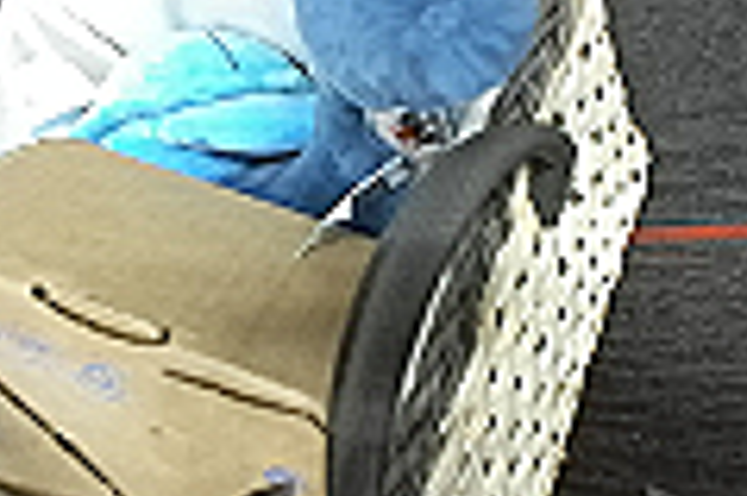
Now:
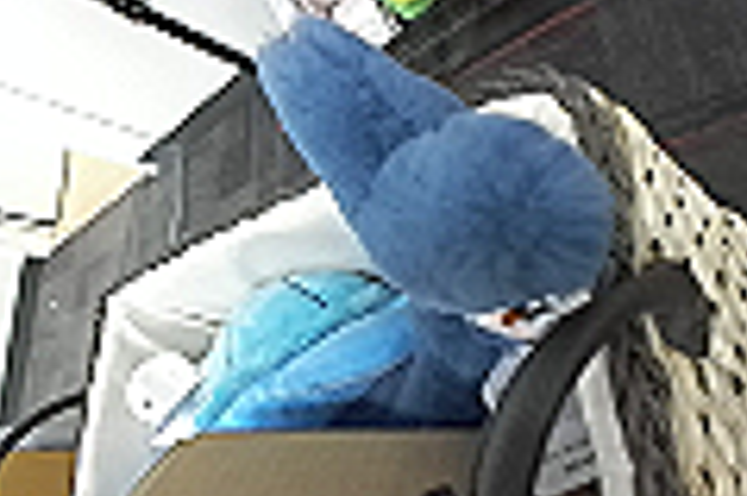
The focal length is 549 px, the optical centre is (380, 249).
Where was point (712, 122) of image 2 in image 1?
hidden
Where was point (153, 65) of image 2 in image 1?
out of view
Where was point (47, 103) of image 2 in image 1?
out of view
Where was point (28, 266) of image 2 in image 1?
out of view
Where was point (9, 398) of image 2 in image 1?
out of view
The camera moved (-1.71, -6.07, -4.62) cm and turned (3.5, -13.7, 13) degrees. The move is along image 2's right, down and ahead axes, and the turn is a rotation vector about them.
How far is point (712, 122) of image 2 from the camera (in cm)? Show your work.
In image 1: hidden, so can't triangulate
Depth ≈ 72.9 cm
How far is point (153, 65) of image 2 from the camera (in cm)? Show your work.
In image 1: out of view, so can't triangulate
Depth ≈ 159.5 cm
